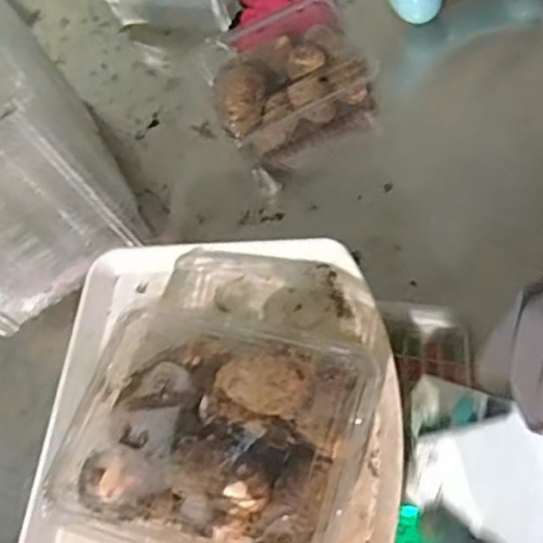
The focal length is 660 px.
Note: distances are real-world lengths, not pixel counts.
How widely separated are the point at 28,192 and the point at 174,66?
277 millimetres

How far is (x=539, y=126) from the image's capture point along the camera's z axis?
24.31 inches

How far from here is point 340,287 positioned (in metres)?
0.486

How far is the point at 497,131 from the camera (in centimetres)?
63.3

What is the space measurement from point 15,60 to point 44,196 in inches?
4.84

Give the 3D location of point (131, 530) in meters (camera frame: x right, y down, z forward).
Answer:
(-0.071, 0.140, 0.413)

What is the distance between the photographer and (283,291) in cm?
50.0

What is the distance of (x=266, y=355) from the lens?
401 millimetres

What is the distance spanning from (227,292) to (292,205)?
0.178m

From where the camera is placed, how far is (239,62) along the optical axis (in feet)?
2.141

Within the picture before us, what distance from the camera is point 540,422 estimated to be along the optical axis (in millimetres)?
274

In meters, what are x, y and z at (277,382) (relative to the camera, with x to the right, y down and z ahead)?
(0.007, 0.061, 0.398)

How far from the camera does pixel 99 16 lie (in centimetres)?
81.5

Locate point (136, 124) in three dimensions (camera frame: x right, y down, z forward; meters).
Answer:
(-0.138, -0.161, 0.740)

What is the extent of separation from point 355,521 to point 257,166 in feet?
1.227

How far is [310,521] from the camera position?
1.288ft
